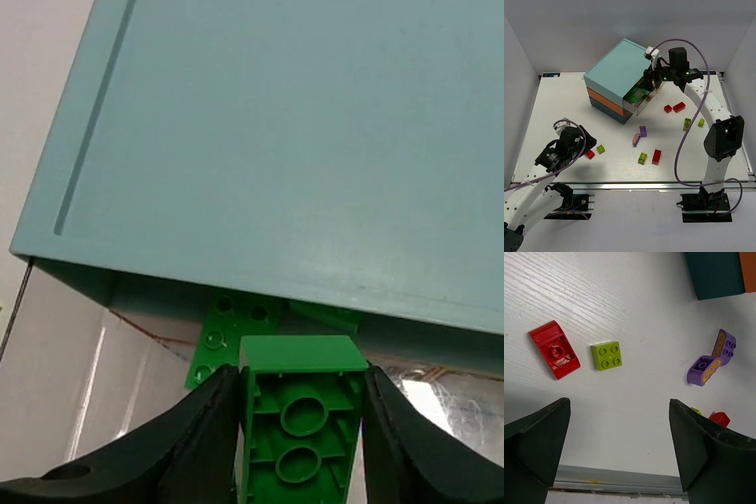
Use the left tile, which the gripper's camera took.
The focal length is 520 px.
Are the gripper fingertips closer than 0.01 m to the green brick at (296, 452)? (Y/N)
N
